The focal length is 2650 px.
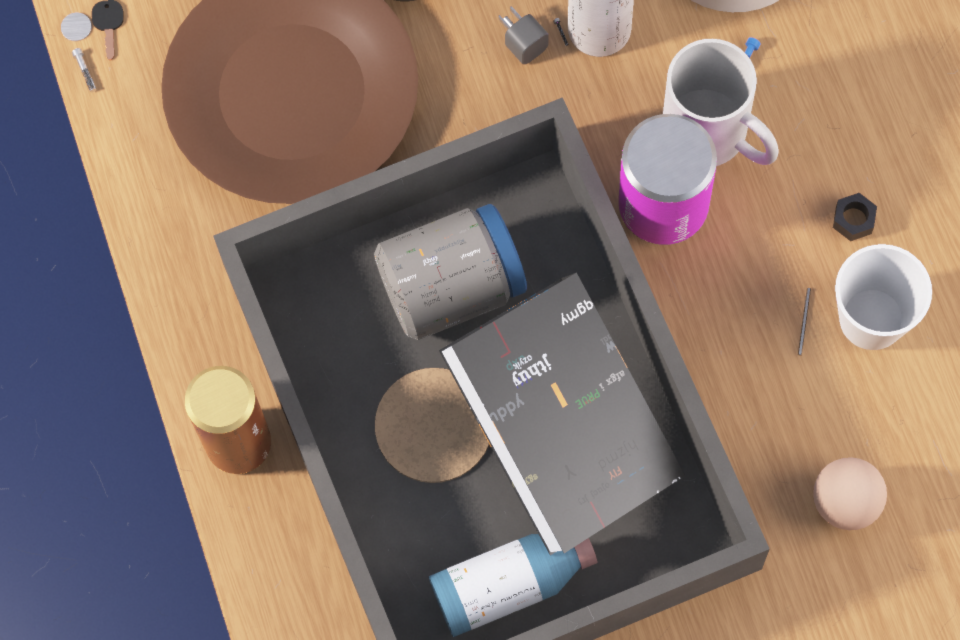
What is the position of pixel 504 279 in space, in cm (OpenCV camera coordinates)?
(1.9, -3.2, 208.4)

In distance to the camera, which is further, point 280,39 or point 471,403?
point 280,39

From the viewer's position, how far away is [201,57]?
2206 millimetres

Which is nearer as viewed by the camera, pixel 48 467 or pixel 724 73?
pixel 724 73

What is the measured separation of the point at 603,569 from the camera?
207.9cm

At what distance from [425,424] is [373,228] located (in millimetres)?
173

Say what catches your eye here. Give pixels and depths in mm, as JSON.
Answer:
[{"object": "jar", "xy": [450, 270], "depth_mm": 2070}, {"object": "cup", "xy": [881, 295], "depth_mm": 2140}]

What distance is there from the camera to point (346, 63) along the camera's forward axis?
7.252ft

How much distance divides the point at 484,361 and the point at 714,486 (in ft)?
0.691

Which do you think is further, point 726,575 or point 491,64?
point 491,64

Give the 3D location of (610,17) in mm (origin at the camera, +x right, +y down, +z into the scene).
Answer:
(105, -243, 2132)

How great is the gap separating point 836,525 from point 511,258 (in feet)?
1.074

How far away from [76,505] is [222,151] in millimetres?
874

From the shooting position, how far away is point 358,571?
6.593ft

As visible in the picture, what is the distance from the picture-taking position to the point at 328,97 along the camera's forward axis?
2202mm

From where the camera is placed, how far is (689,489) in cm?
209.7

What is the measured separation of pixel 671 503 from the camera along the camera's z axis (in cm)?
209.4

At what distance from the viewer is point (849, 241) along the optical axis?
2.158m
